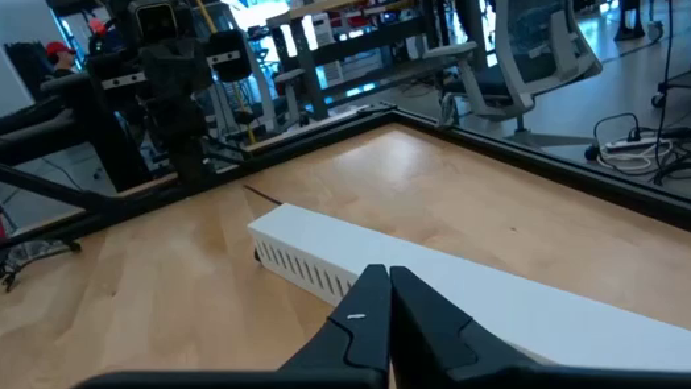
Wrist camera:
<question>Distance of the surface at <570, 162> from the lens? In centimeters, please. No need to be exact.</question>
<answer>about 46 centimeters</answer>
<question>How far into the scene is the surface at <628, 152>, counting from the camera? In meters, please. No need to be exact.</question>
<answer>about 2.19 meters</answer>
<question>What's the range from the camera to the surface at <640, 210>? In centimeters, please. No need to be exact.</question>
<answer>about 37 centimeters</answer>
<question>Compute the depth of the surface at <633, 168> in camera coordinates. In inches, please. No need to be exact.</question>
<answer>about 80 inches</answer>
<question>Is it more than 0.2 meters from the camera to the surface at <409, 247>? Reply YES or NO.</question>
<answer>YES</answer>
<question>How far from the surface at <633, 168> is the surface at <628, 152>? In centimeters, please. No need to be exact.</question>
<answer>about 20 centimeters</answer>
